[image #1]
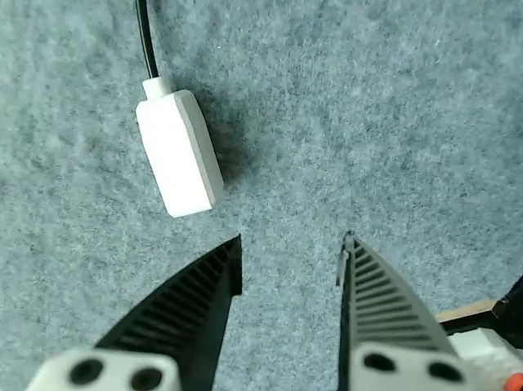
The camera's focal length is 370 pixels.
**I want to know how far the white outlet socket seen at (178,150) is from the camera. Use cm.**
Around 14.2 centimetres.

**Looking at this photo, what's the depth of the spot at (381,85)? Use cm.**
Around 16.1 centimetres.

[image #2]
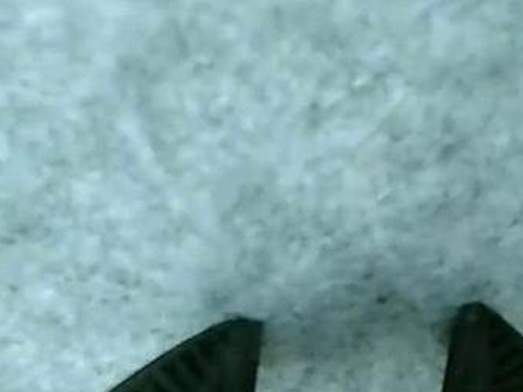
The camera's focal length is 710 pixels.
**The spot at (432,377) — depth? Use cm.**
Around 12.7 centimetres.

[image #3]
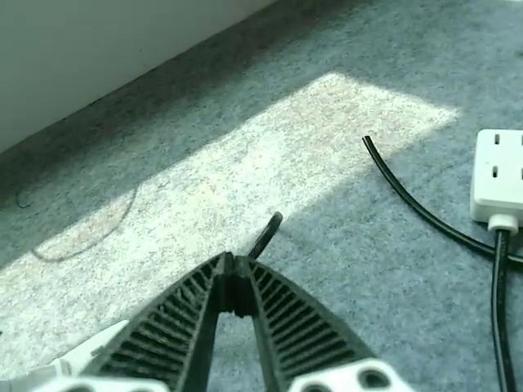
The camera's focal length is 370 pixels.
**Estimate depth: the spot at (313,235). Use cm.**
Around 20.7 centimetres.

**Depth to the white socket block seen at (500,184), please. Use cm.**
Around 17.1 centimetres.

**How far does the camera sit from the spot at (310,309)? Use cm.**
Around 9.9 centimetres.

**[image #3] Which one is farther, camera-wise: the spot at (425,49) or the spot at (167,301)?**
The spot at (425,49).

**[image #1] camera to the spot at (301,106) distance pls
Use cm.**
Around 16.5 centimetres.

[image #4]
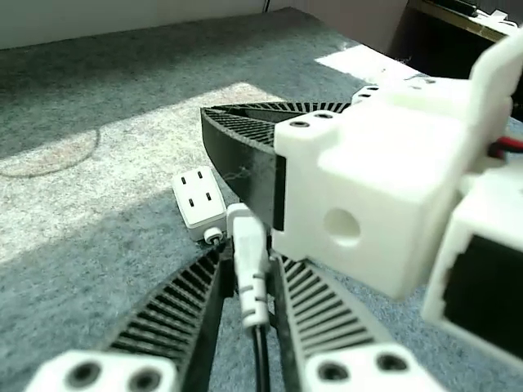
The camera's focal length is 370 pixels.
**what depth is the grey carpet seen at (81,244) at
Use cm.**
Around 25.6 centimetres.

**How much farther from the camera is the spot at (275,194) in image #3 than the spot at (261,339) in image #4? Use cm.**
12.7 centimetres.

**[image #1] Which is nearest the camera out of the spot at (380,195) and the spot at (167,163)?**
The spot at (167,163).

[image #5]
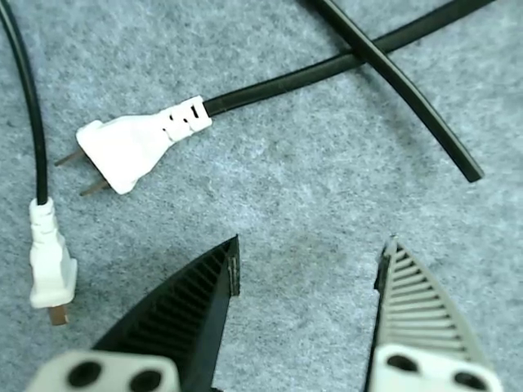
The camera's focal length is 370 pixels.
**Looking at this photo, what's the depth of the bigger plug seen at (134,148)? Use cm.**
Around 11.3 centimetres.

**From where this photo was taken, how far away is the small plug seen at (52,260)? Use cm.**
Around 13.1 centimetres.

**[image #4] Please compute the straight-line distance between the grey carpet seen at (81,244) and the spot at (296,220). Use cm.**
Around 20.1 centimetres.

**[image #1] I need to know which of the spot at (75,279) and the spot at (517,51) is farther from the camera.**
The spot at (75,279).

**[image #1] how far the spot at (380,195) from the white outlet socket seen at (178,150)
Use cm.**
Around 10.2 centimetres.

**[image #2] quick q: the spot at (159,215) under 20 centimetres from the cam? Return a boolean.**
True

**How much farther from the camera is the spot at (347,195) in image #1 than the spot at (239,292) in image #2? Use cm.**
7.7 centimetres.

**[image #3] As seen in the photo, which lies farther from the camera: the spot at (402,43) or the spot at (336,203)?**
The spot at (402,43).

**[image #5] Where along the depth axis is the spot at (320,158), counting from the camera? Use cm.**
Around 12.5 centimetres.

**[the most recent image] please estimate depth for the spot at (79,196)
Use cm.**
Around 13.6 centimetres.

